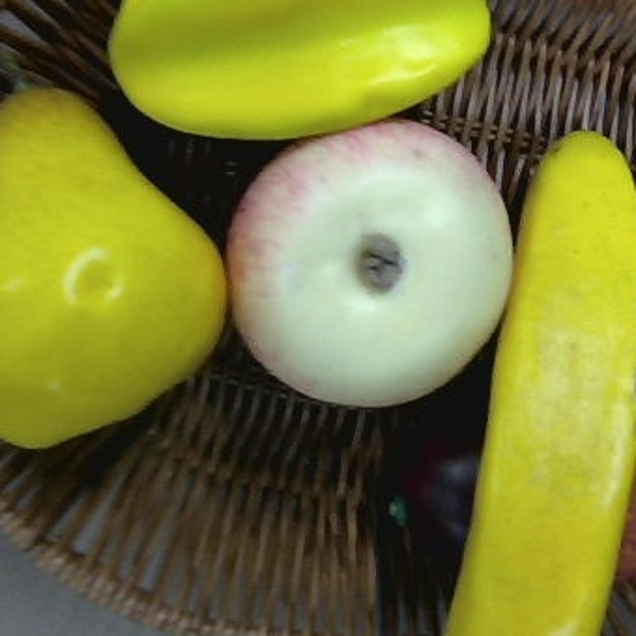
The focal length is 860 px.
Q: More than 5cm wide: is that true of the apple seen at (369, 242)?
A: yes
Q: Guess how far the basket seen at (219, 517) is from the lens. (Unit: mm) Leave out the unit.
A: 266
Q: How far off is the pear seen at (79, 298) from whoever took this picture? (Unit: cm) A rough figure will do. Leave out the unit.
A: 20
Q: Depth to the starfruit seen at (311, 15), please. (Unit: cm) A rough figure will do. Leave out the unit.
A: 22
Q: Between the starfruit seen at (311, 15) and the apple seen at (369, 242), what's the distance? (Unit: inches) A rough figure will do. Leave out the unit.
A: 2
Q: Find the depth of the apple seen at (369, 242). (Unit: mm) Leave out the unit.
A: 212
